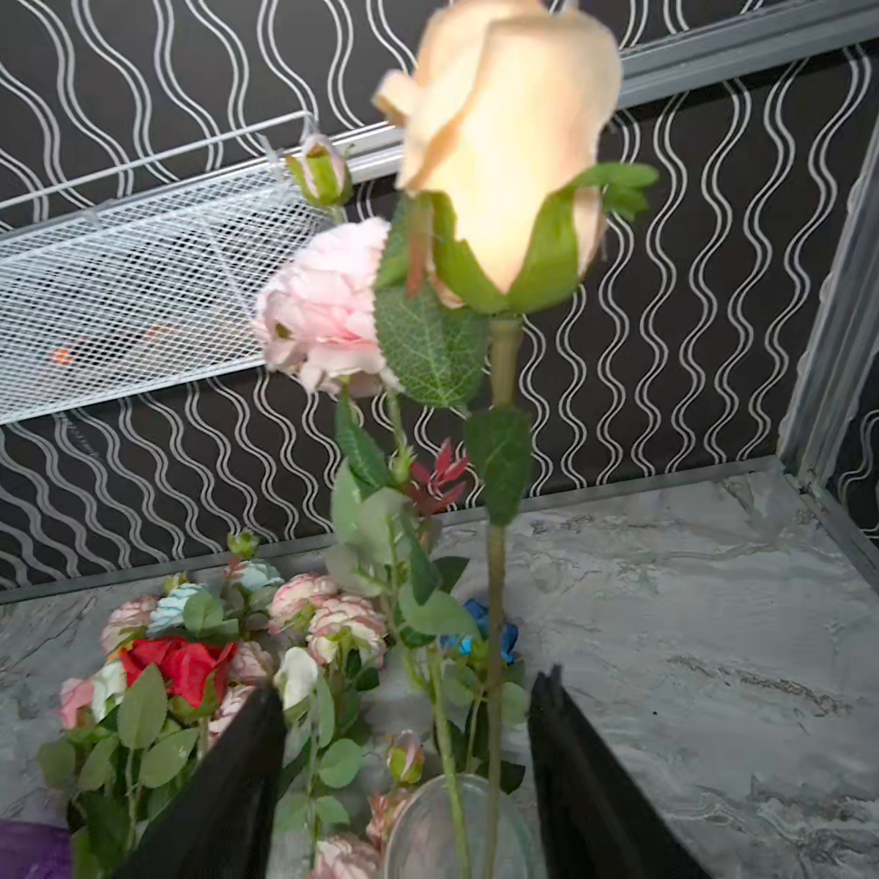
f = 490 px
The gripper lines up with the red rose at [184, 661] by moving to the left.
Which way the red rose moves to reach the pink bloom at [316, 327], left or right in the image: right.
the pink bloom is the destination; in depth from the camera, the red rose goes closer
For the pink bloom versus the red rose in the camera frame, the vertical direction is up.
